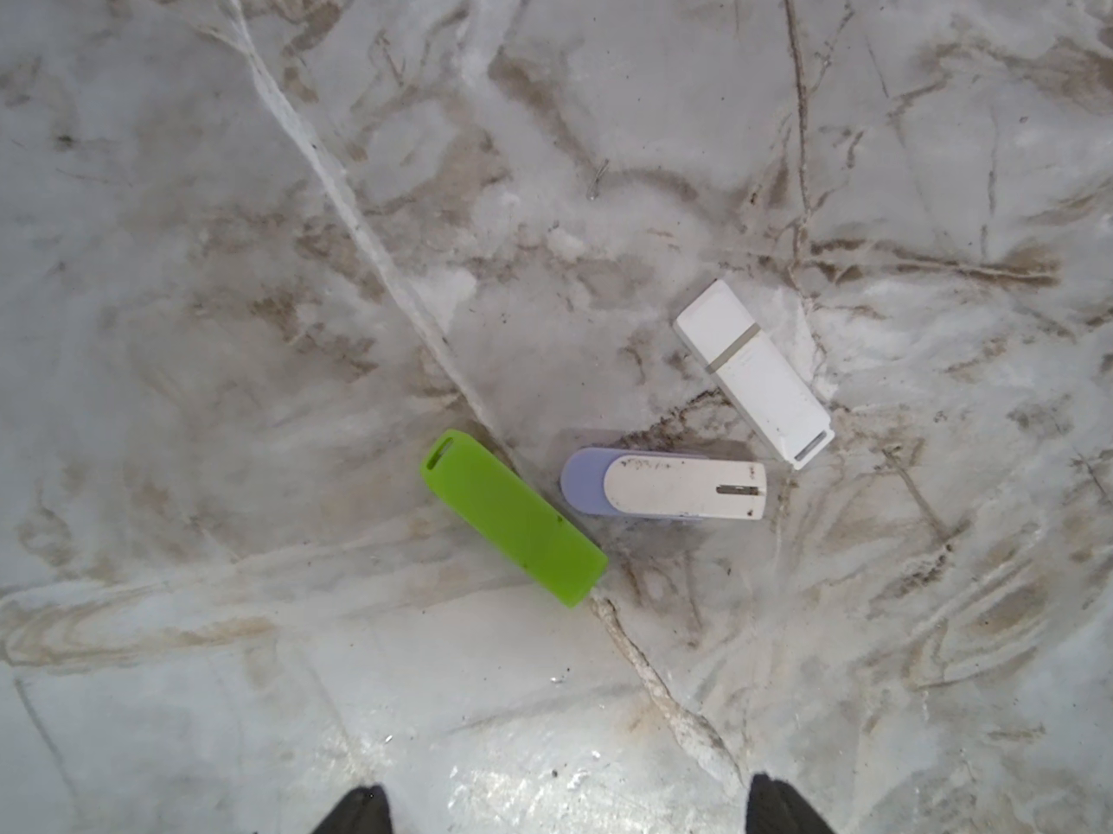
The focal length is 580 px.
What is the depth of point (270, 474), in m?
0.165
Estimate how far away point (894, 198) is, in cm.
17.5
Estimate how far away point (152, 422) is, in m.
0.163
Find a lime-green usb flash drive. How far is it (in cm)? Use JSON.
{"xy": [474, 482], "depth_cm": 16.0}
